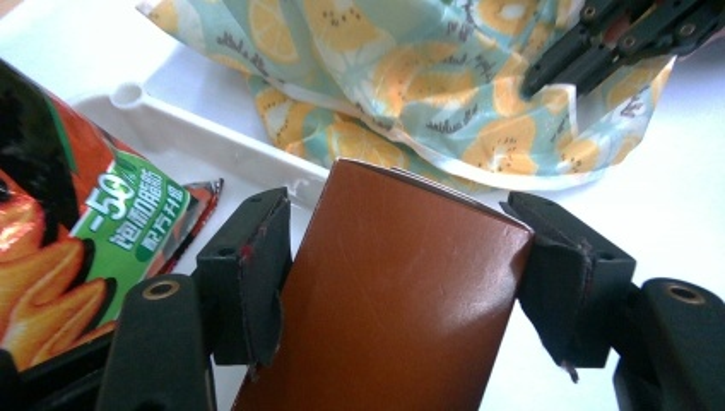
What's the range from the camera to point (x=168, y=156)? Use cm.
20.1 cm
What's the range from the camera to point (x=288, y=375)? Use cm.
7.8 cm
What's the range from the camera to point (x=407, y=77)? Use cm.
15.0 cm
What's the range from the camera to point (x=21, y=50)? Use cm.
23.7 cm
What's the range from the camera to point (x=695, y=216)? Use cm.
20.0 cm
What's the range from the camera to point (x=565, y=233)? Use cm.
7.7 cm
